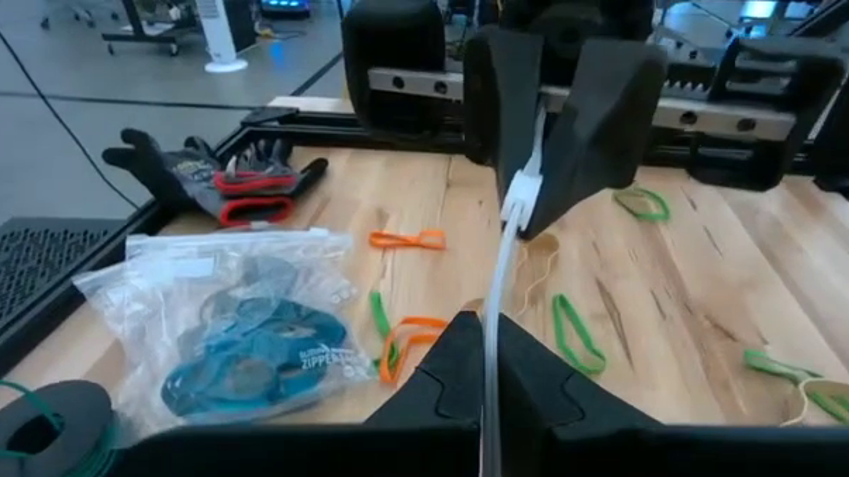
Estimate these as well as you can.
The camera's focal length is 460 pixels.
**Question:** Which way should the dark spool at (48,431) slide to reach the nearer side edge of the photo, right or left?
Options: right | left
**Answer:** left

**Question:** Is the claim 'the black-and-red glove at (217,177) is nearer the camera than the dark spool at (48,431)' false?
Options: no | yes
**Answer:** yes

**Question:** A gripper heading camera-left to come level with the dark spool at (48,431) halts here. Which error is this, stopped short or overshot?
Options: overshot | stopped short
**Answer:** stopped short

